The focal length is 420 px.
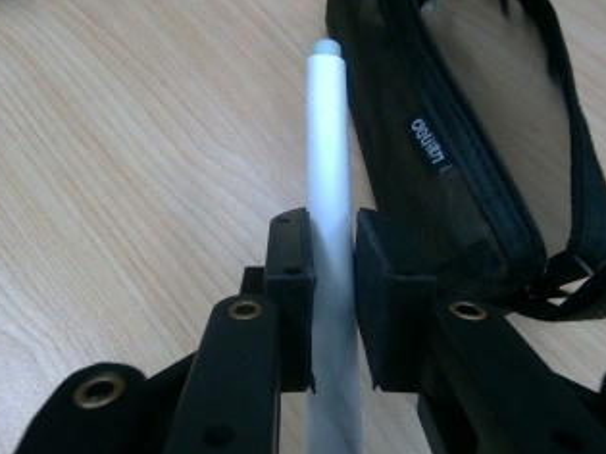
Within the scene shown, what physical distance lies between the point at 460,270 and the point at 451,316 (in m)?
0.077

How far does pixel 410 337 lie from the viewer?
0.258 ft

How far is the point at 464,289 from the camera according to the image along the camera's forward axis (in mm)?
147

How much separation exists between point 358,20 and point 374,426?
6.74 inches

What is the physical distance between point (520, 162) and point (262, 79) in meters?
0.153

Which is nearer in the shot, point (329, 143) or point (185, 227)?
point (329, 143)

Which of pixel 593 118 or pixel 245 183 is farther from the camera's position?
pixel 593 118

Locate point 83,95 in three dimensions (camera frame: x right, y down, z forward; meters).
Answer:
(-0.116, -0.070, 0.217)

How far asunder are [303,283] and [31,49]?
240mm

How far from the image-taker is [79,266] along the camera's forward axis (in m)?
0.173

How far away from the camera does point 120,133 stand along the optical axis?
208mm

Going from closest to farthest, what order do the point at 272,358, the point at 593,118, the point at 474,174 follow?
1. the point at 272,358
2. the point at 474,174
3. the point at 593,118

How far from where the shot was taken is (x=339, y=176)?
0.374 ft

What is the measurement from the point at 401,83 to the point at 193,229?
0.352ft

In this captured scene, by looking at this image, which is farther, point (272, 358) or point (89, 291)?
point (89, 291)

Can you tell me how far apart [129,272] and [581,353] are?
19.9cm

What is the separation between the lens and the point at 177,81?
23.0cm

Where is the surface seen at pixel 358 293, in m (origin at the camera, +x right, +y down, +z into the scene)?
(0.013, 0.015, 0.097)

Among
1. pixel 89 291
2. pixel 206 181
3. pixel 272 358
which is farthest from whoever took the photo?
pixel 206 181

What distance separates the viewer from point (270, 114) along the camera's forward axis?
22.8 centimetres

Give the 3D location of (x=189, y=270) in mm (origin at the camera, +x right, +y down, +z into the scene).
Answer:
(-49, 19, 179)

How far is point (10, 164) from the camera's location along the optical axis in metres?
0.191

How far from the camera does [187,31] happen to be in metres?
0.250
